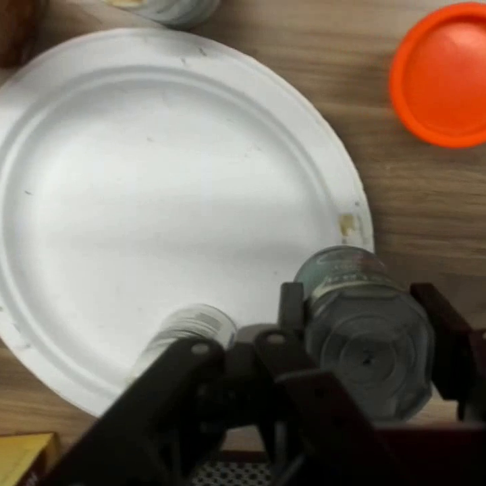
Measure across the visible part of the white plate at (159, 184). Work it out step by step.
True size ≈ 14.7 cm
Opposite edges: (65, 43), (204, 302)
Size in the image = √((204 − 65)² + (302 − 43)²) = 294 px
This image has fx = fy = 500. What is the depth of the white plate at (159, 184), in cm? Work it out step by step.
Depth = focal length × true size ÷ size in the image = 500 × 14.7 ÷ 294 = 25.0 cm
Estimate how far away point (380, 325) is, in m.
0.145
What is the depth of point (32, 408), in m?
0.322
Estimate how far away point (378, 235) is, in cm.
25.9
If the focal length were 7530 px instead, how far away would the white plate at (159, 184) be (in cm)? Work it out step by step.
Depth = focal length × true size ÷ size in the image = 7530 × 14.7 ÷ 294 = 376.5 cm
